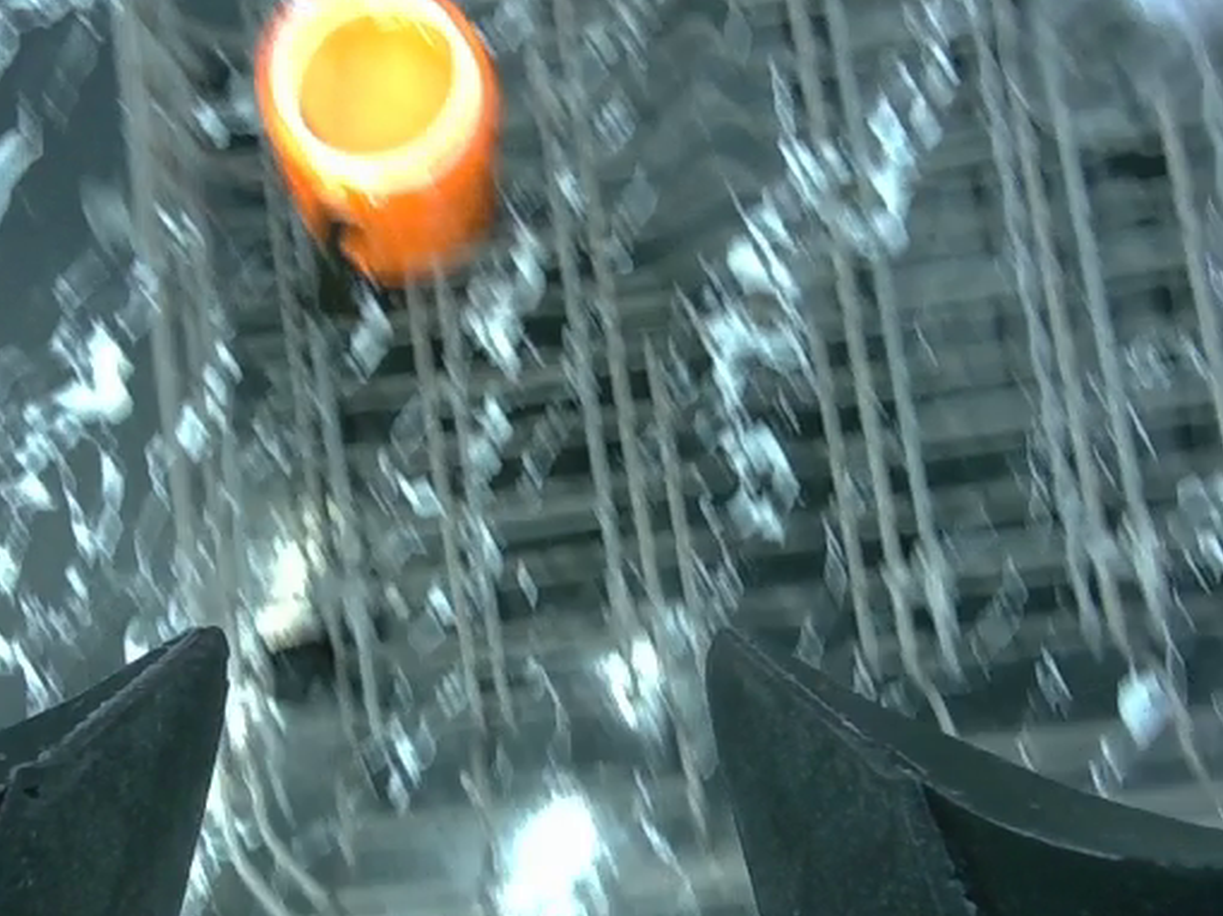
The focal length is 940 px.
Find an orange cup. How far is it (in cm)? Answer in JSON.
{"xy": [377, 82], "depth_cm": 33.7}
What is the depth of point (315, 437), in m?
0.43
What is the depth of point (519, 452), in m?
0.42
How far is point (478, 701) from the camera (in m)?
0.42
